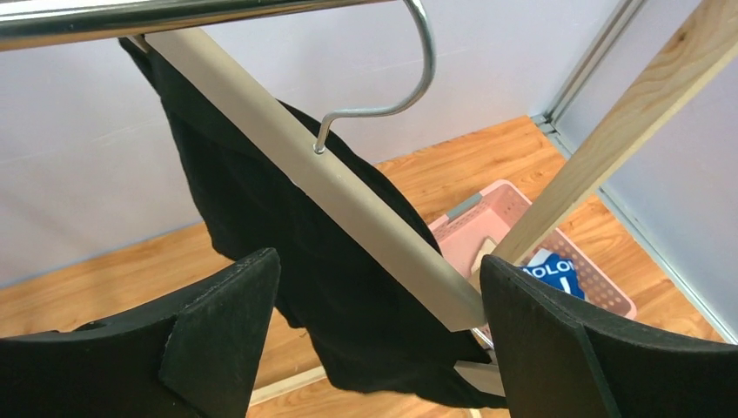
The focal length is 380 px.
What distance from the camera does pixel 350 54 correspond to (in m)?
0.502

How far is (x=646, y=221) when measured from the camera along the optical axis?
2.638 ft

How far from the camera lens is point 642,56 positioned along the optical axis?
69.7 cm

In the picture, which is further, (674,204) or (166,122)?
(674,204)

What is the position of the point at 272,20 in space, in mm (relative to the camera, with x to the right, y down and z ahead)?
(-114, -213, 414)

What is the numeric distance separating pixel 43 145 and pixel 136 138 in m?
0.089

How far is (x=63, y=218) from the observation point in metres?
0.507

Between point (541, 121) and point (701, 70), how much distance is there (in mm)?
798

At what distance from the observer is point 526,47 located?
2.193 ft

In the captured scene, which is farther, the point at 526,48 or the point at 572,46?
the point at 572,46

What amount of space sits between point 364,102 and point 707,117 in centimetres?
59.2

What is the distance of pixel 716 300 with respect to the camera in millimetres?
728

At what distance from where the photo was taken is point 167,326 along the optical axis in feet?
0.252

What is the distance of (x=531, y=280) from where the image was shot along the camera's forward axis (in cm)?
11.0

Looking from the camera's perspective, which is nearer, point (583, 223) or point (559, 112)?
point (583, 223)

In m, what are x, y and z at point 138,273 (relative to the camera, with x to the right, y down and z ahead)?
(-0.378, 0.096, 0.594)

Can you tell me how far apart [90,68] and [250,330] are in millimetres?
391

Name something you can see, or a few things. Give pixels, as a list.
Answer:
- pale wooden hanger [348, 196]
- metal rail [174, 19]
- cloth [352, 292]
